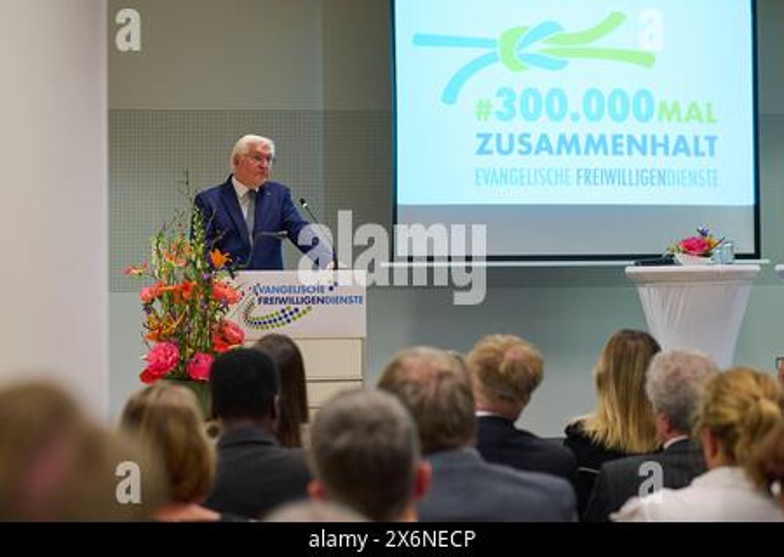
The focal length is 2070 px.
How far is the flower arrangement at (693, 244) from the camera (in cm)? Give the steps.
Edge pixels: (668, 251), (724, 237)
True span ≈ 30.3 cm
Span in pixels = √((724 - 668)² + (251 - 237)²) = 58 px
Distance from the camera = focal length × true span / span in pixels = 2070 × 30.3 / 58 = 1081.4 cm
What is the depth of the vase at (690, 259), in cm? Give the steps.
Edge pixels: (673, 257), (712, 262)
True span ≈ 20.3 cm
Span in pixels = √((712 - 673)² + (262 - 257)²) = 39 px
Distance from the camera = focal length × true span / span in pixels = 2070 × 20.3 / 39 = 1077.5 cm
